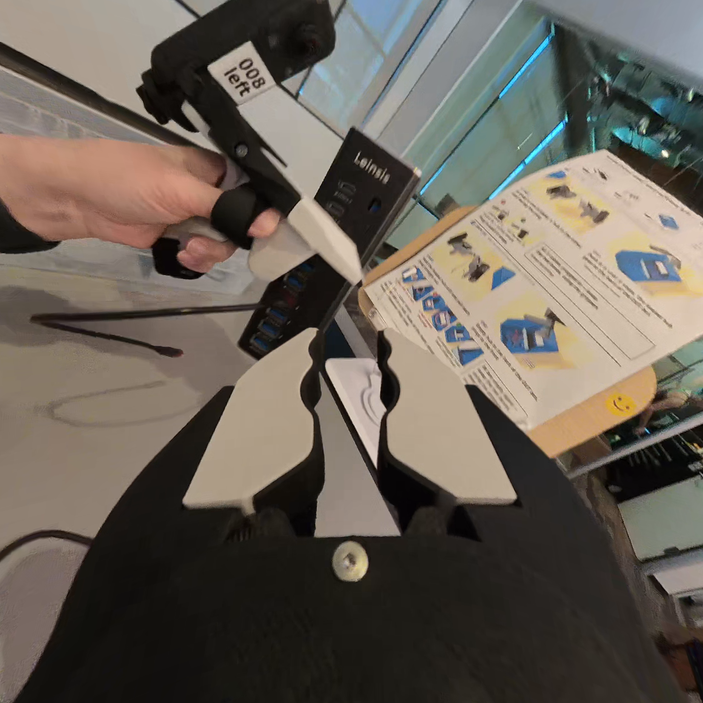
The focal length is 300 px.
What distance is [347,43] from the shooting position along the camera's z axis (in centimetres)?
244.7

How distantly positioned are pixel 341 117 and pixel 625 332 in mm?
3391

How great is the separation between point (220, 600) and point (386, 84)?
378.9cm

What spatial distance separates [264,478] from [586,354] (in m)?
0.397

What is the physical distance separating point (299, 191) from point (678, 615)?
184.47 inches

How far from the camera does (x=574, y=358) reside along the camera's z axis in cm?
34.7

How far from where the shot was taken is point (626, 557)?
286.6cm

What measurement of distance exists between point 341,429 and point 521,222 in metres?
0.385

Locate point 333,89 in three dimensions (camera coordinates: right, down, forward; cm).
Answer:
(-16.6, -230.4, 266.7)

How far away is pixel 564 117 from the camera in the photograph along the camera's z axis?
4285 millimetres

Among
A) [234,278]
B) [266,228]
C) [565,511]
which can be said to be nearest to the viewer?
[565,511]

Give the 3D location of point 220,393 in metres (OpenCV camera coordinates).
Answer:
(-0.040, 0.013, 0.093)

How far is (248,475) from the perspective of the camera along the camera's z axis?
6.8 centimetres

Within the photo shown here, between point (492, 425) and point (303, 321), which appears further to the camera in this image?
point (303, 321)

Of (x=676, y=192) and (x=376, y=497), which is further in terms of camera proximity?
(x=676, y=192)

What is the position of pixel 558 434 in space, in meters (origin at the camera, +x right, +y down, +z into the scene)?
(0.232, 0.094, 0.339)

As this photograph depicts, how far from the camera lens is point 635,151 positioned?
414.3 centimetres

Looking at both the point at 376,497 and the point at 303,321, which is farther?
the point at 376,497

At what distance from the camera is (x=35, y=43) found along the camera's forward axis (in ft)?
5.631

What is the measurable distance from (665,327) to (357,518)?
16.14 inches

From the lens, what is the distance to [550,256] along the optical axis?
1.260 feet

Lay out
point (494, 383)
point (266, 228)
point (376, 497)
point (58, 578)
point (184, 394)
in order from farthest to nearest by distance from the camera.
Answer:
point (376, 497)
point (494, 383)
point (184, 394)
point (58, 578)
point (266, 228)

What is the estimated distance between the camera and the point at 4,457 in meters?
0.223
